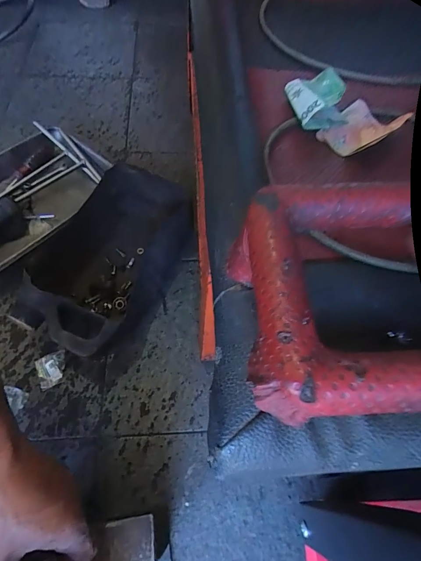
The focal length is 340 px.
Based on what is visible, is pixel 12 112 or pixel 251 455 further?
pixel 12 112

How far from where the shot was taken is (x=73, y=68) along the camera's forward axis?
2.907ft

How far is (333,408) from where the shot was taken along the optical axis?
11.8 centimetres

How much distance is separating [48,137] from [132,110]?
236 mm

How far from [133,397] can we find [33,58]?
3.157ft

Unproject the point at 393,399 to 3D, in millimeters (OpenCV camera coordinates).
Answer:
(63, 41, 117)

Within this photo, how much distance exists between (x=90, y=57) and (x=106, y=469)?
1.021 metres

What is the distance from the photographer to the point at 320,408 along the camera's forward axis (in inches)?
4.62

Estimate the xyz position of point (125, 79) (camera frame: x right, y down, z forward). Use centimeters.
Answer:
(-22.3, -52.7, 88.7)

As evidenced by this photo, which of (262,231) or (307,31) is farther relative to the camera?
(307,31)

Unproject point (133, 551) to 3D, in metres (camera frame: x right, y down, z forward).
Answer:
(-0.070, 0.247, 0.309)

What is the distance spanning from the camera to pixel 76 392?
51.2 centimetres

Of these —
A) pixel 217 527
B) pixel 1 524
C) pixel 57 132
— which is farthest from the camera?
pixel 57 132

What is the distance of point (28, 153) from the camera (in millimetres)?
705

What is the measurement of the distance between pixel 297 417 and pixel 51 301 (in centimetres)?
45.3

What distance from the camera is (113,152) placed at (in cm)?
78.0

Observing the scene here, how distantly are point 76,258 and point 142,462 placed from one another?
36.5 centimetres

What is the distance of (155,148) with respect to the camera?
795 mm

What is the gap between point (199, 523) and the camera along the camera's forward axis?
44.1 cm

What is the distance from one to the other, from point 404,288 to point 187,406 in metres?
0.371

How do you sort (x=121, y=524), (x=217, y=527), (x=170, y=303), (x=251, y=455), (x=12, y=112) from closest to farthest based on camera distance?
(x=251, y=455) < (x=121, y=524) < (x=217, y=527) < (x=170, y=303) < (x=12, y=112)

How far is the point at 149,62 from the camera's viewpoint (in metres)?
0.921

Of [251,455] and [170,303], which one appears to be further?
[170,303]
